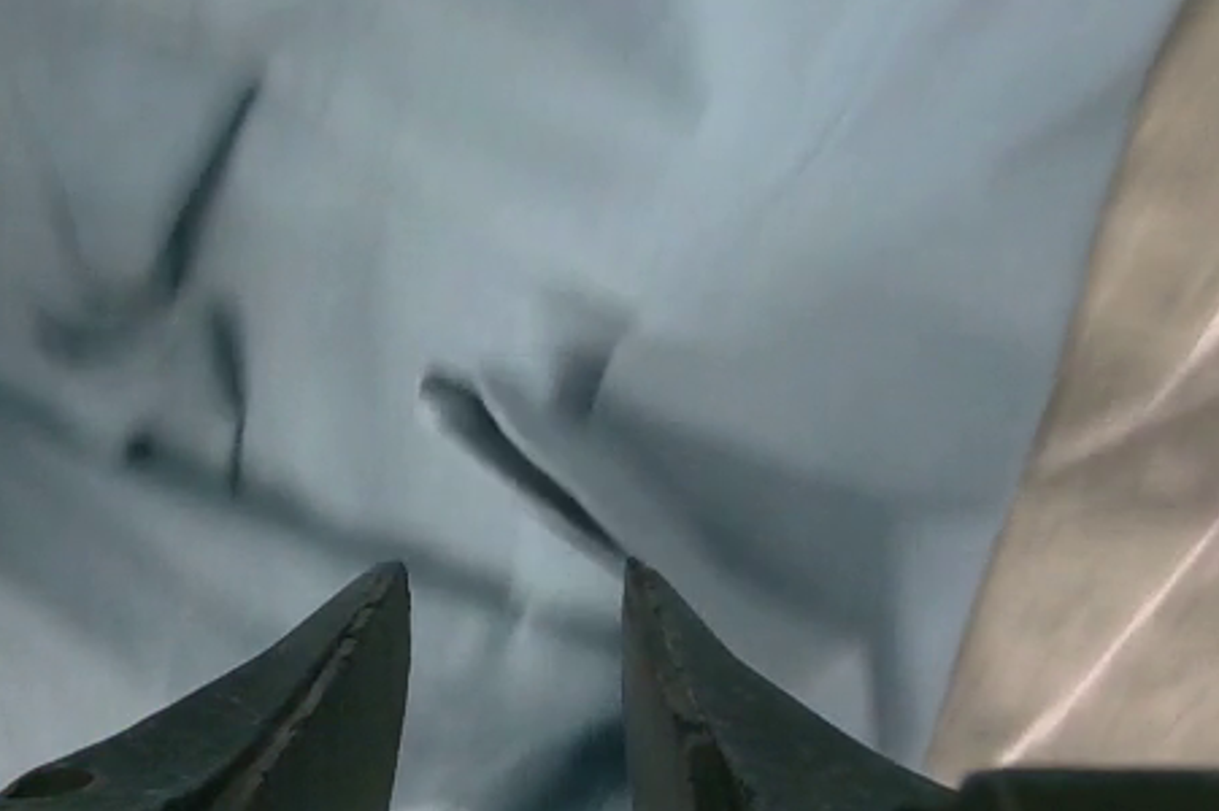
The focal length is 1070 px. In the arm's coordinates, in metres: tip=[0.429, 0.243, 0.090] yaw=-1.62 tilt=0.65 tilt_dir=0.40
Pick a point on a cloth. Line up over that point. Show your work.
Cloth: at (277, 201)
Going straight down, the gripper lands at: (638, 454)
Error right in the image ≈ -0.079 m
Error up in the image ≈ 0.047 m
Image right, in the arm's axes = (cos(yaw), sin(yaw)) = (cos(-1.62), sin(-1.62)) = (-0.049, -0.999)
Image up, in the arm's axes = (-sin(yaw), cos(yaw)) = (0.999, -0.049)
Move = error right · image right + error up · image up = -0.079 · (-0.049, -0.999) + 0.047 · (0.999, -0.049) = (0.051, 0.077) m
Goal = tip + move = (0.429, 0.243) + (0.051, 0.077) = (0.480, 0.320) m
Distance to move = √(0.051² + 0.077²) = 0.092 m
Lined up to begin with (within 0.02 m)? 0.092 ≥ 0.02, so no
